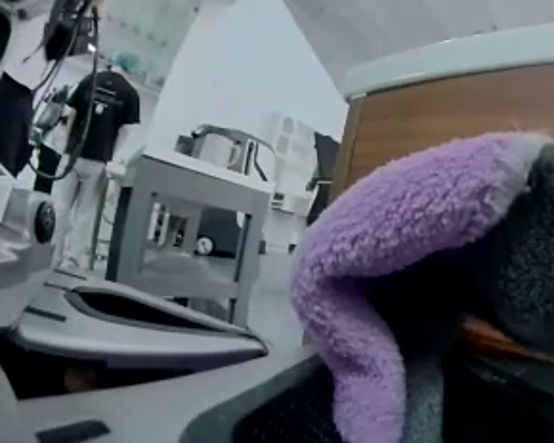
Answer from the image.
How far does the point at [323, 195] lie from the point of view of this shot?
about 156 cm

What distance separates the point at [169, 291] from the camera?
about 86 cm

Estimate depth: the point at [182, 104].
about 293 cm

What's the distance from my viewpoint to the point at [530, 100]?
about 8 cm

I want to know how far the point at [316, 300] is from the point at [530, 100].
about 12 cm

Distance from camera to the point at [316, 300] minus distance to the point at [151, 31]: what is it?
about -387 cm

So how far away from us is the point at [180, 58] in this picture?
about 281 cm

